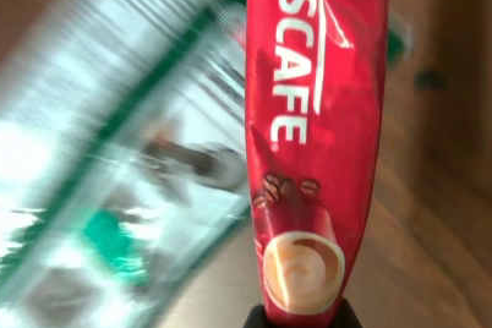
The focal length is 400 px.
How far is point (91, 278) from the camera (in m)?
0.187
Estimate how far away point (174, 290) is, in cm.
19.2
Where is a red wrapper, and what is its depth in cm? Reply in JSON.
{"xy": [316, 11], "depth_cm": 7.7}
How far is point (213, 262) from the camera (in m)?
0.195
